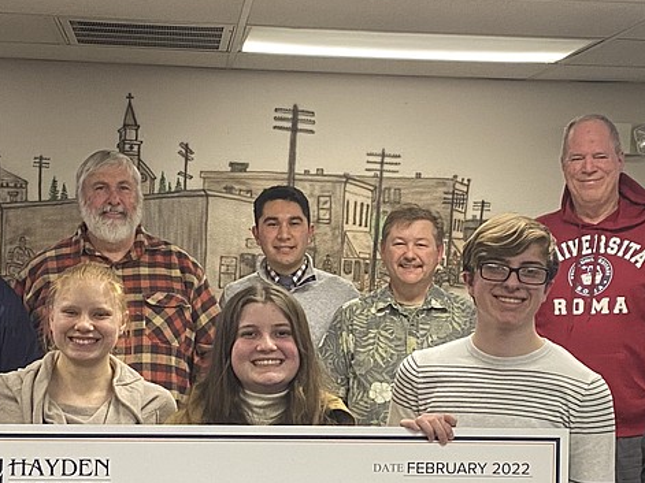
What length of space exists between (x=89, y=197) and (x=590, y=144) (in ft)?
5.11

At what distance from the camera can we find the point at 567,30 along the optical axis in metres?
4.38

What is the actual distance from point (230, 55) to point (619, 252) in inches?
82.2

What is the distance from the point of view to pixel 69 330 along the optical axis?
2.03 meters

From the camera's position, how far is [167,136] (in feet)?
17.6

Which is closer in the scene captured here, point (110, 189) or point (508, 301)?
point (508, 301)

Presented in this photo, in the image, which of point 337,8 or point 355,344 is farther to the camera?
point 337,8

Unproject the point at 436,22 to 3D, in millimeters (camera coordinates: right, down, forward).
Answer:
(416, -799, 4278)

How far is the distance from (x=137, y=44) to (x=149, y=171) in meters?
0.75

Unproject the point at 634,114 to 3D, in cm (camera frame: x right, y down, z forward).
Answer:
(151, -61, 560)

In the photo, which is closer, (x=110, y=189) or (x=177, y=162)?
(x=110, y=189)

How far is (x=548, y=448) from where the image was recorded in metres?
1.92

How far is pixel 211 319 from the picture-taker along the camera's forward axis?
11.7 ft

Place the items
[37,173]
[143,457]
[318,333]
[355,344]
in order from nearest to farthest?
[143,457] → [355,344] → [318,333] → [37,173]

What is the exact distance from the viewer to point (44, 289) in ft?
11.8

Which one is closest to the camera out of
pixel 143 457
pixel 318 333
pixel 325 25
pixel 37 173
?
pixel 143 457

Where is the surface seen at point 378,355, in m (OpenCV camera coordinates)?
(0.15, 0.30, 3.00)

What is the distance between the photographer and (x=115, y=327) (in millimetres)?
2070

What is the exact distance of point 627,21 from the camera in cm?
421

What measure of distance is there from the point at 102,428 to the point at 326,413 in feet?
1.31

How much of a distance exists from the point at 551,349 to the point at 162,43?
3.08 m

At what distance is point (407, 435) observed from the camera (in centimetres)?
190

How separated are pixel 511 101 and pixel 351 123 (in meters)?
0.78
